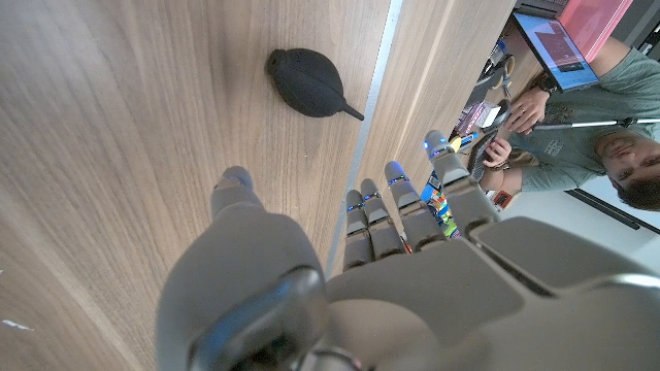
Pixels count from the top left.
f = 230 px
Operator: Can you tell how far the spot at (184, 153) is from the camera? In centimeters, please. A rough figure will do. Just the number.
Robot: 22
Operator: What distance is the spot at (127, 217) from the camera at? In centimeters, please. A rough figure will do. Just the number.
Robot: 22
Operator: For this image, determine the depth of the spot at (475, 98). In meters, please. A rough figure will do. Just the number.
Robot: 0.58
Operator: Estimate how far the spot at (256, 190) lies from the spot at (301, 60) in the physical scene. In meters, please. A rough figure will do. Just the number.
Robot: 0.15
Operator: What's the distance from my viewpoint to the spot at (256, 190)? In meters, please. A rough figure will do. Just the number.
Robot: 0.29
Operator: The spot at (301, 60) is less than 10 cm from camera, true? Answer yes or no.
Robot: no
